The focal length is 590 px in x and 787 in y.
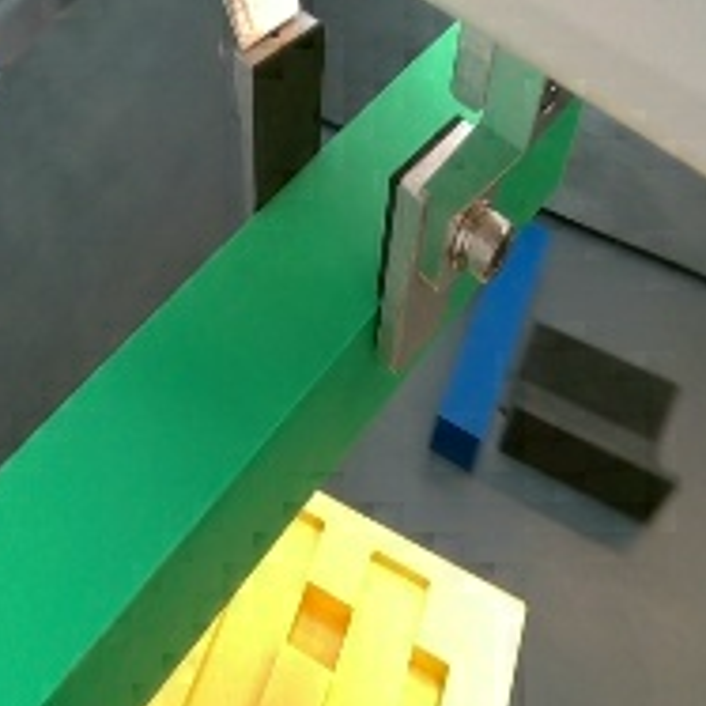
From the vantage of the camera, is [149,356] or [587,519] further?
[587,519]

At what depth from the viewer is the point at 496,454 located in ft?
1.604

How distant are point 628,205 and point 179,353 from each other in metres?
0.575

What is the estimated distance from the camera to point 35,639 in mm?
107

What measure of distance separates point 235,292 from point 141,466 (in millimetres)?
41

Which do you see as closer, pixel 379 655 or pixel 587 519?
pixel 379 655

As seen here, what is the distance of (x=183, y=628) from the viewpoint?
5.29 inches

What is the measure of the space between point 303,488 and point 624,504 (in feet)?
1.269

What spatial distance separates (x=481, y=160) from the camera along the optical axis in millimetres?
124

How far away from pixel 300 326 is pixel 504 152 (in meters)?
0.055

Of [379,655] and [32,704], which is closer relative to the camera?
[32,704]

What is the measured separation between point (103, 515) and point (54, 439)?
0.020m

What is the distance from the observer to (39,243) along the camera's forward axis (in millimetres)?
420

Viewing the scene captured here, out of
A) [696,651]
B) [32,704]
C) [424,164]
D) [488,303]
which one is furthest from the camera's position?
[488,303]

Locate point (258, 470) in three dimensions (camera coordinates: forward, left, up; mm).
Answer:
(132, 21, -20)

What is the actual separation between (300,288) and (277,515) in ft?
0.144

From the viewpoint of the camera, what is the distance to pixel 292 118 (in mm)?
158

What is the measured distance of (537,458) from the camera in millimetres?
477

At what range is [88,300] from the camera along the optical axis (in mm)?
445

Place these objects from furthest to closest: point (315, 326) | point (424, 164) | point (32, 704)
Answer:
point (315, 326) > point (424, 164) > point (32, 704)

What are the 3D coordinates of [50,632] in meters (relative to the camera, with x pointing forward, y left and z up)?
(0.108, 0.059, -0.041)

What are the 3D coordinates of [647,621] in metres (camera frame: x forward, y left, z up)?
(0.432, -0.209, -0.144)

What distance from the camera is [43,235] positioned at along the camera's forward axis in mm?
423
